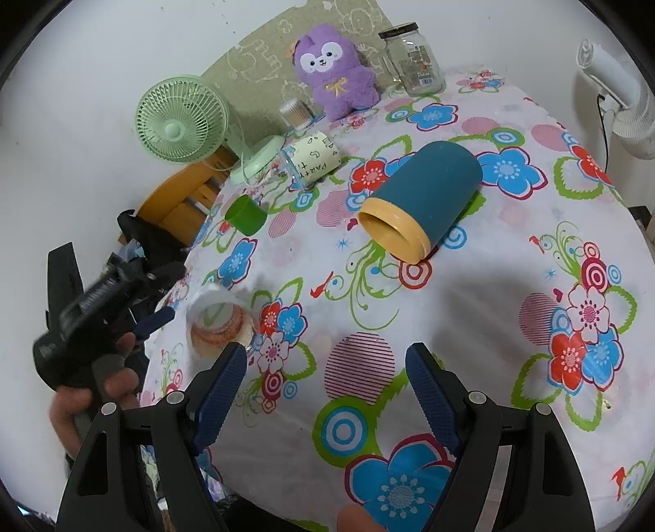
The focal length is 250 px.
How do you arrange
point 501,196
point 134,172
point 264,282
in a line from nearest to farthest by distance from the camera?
point 501,196 → point 264,282 → point 134,172

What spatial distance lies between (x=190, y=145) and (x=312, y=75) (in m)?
0.287

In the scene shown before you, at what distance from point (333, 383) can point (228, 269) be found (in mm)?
256

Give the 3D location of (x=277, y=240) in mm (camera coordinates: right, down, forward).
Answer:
(-63, -54, 328)

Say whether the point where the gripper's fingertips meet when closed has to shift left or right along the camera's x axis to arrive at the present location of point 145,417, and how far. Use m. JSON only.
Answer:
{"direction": "left", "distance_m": 0.063}

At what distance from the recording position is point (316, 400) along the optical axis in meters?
0.187

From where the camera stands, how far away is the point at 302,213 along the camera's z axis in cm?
32.5

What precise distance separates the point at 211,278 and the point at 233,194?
251 millimetres

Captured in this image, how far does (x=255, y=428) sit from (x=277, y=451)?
0.113ft

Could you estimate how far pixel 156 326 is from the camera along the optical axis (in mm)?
244

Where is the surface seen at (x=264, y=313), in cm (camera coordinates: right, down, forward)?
(-6.7, 3.6, 27.1)

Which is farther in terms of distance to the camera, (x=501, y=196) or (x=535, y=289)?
(x=501, y=196)

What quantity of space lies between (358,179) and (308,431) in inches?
11.26

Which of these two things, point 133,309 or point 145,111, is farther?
point 133,309

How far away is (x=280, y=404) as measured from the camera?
20.1 centimetres

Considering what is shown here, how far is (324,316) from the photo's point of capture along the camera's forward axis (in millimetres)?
226

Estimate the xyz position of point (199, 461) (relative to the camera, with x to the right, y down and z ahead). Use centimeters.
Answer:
(-14.6, 21.0, 20.9)

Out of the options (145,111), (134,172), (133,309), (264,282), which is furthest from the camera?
(133,309)

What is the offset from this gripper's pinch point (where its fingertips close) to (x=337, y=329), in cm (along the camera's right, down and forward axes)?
(0.9, 0.5, 8.2)

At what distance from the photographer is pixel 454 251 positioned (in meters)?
0.185

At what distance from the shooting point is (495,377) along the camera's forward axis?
4.92 inches

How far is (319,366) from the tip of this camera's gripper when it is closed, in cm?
8.1

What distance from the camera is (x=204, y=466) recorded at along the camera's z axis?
0.203 m

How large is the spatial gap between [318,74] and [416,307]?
1.549ft

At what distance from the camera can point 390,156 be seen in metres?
0.291

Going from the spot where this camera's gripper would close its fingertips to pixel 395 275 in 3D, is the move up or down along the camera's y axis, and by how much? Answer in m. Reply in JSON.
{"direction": "up", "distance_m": 0.041}

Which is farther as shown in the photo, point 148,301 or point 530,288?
point 148,301
